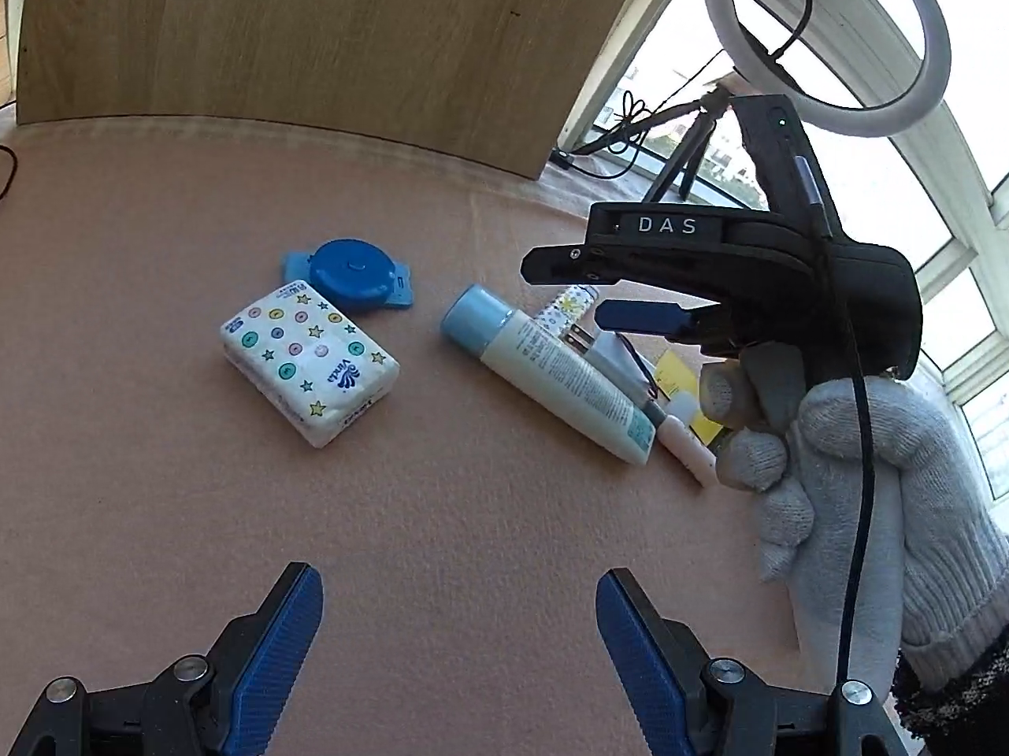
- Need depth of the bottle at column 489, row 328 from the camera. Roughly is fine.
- 258 mm
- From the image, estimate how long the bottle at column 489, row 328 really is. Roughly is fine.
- 140 mm
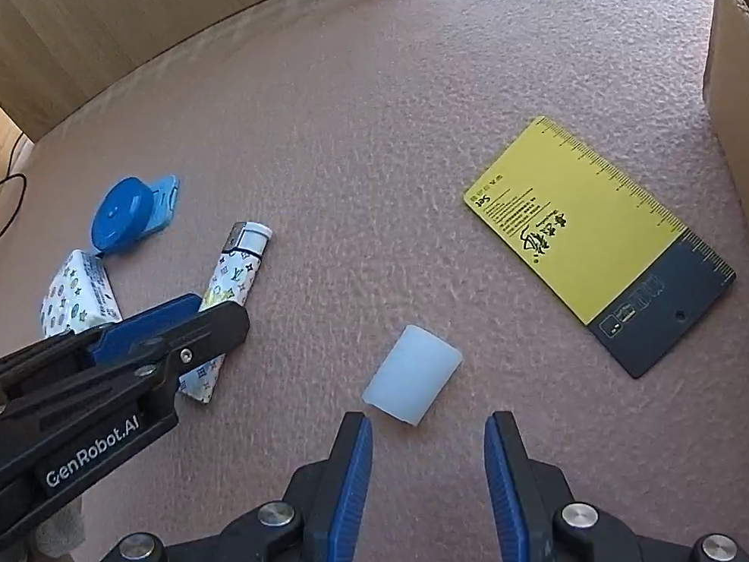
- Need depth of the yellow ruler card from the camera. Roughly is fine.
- 141 mm
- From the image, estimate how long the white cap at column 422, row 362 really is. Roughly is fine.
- 29 mm
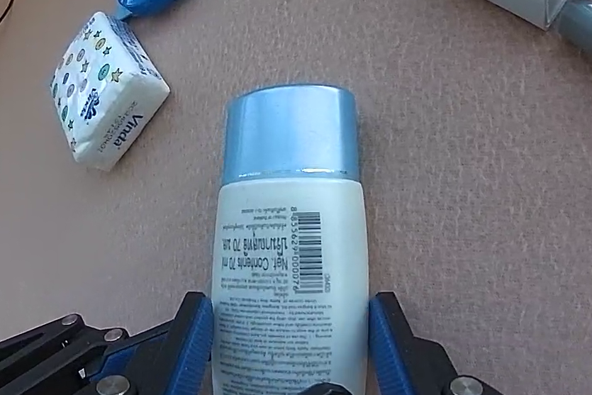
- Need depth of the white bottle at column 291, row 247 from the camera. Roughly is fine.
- 115 mm
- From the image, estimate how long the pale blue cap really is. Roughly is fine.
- 40 mm
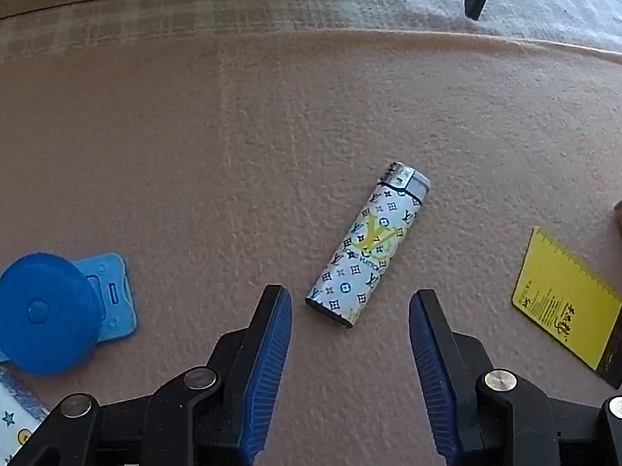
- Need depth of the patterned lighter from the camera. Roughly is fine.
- 172 mm
